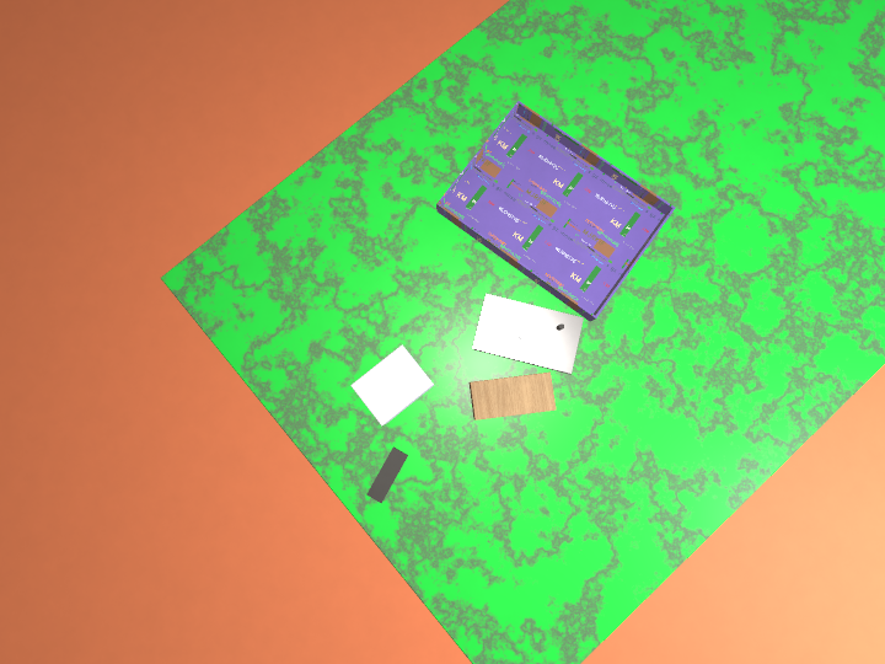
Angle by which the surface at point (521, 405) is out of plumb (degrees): 90
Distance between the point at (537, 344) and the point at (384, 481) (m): 0.36
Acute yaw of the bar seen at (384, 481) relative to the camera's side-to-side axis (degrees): 61
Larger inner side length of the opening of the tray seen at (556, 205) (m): 0.35
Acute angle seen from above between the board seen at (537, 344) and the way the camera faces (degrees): 75
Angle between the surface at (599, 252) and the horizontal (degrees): 0
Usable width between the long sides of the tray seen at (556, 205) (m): 0.25
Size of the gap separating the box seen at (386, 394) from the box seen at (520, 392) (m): 0.06
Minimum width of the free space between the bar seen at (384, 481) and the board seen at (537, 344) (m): 0.22
